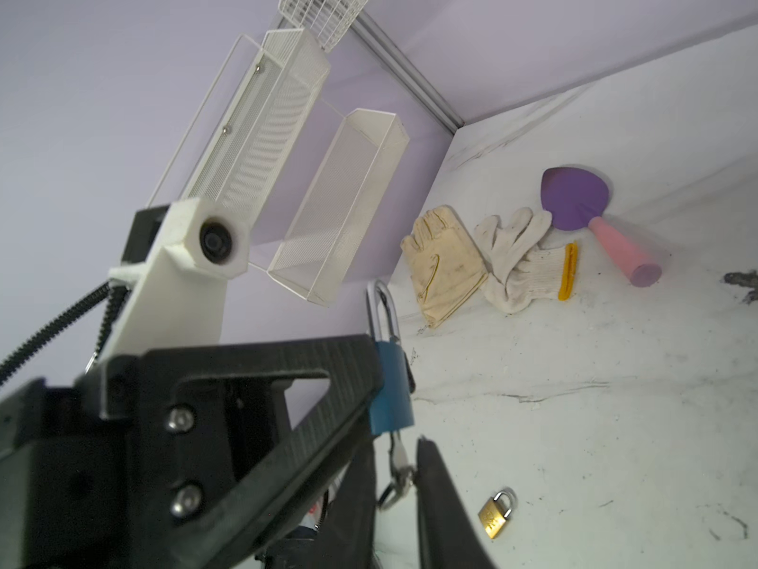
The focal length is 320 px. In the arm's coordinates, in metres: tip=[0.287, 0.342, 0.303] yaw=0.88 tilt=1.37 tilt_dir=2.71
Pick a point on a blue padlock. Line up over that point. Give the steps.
Blue padlock: pixel (388, 389)
Going straight down, the gripper lands at: (388, 457)
Error right in the image ≈ 0.009 m
Error up in the image ≈ 0.014 m
Image right, in the arm's axes = (cos(yaw), sin(yaw)) = (cos(0.88), sin(0.88)) = (0.637, 0.771)
Image up, in the arm's axes = (-sin(yaw), cos(yaw)) = (-0.771, 0.637)
Move = error right × image right + error up × image up = 0.009 × (0.637, 0.771) + 0.014 × (-0.771, 0.637) = (-0.005, 0.016) m
New position = tip + move = (0.287, 0.342) + (-0.005, 0.016) = (0.282, 0.358) m
Distance to move = √((-0.005)² + 0.016²) = 0.017 m
Lined up to begin with (within 0.02 m)? 0.017 < 0.02, so yes
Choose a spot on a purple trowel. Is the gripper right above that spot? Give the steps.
Purple trowel: pixel (575, 197)
Going straight down, the gripper lands at: (388, 457)
Error right in the image ≈ 0.056 m
Error up in the image ≈ 0.318 m
Image right, in the arm's axes = (cos(yaw), sin(yaw)) = (cos(0.88), sin(0.88)) = (0.637, 0.771)
Image up, in the arm's axes = (-sin(yaw), cos(yaw)) = (-0.771, 0.637)
Move = error right × image right + error up × image up = 0.056 × (0.637, 0.771) + 0.318 × (-0.771, 0.637) = (-0.210, 0.246) m
New position = tip + move = (0.287, 0.342) + (-0.210, 0.246) = (0.077, 0.588) m
Distance to move = √((-0.210)² + 0.246²) = 0.323 m
Lined up (within 0.02 m)? 0.323 ≥ 0.02, so no
